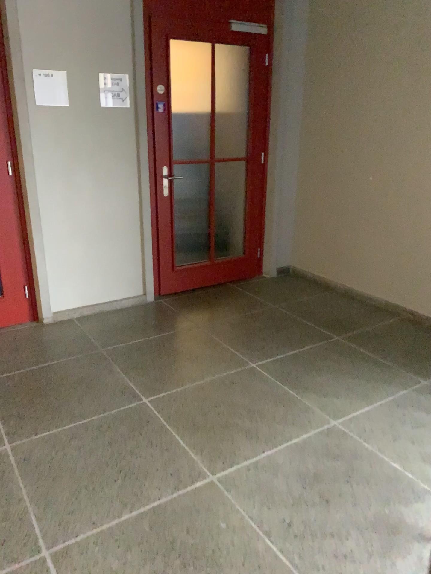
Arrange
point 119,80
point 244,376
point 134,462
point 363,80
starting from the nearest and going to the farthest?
1. point 134,462
2. point 244,376
3. point 119,80
4. point 363,80

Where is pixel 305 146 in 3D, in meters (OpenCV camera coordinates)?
(0.81, -1.21, 4.23)

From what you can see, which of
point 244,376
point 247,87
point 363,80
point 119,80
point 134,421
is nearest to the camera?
point 134,421

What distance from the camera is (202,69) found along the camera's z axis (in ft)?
14.2

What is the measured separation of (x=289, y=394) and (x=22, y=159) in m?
2.27

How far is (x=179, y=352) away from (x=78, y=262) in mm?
1081

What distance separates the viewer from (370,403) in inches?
99.2

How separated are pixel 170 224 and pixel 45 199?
1.07m

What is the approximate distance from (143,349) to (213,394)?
70cm

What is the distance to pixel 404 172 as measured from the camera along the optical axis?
135 inches

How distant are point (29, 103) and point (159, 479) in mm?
2429

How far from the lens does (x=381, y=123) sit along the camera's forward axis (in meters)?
3.50

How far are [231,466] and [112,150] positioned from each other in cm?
236

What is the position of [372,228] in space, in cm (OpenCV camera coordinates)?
(126, -41, 375)

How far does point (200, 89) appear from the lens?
14.4 feet

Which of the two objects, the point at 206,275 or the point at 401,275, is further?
the point at 206,275

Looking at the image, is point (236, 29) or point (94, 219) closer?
point (94, 219)

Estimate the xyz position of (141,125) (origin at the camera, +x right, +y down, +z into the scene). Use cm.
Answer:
(-54, -115, 348)

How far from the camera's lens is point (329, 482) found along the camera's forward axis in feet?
6.49

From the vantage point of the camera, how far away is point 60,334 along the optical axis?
3.30 metres

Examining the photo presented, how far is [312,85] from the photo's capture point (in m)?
4.03

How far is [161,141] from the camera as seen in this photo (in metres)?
3.63

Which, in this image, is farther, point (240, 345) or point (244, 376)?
point (240, 345)
